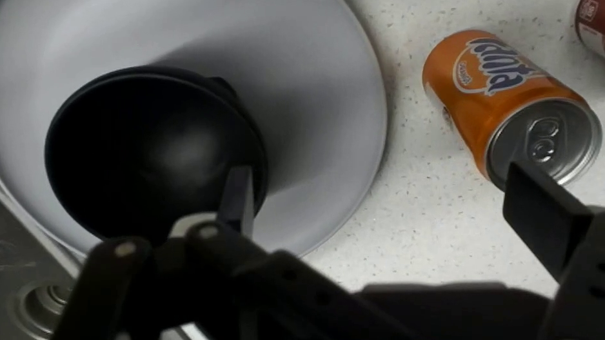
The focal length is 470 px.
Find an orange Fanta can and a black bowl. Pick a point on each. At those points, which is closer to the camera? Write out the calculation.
Orange Fanta can: at (520, 117), depth ~ 21.3 cm
Black bowl: at (153, 130), depth ~ 28.1 cm
Comparison: 21.3 < 28.1
Closer: orange Fanta can
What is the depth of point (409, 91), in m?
0.32
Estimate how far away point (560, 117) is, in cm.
21.3
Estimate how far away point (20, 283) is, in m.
0.56
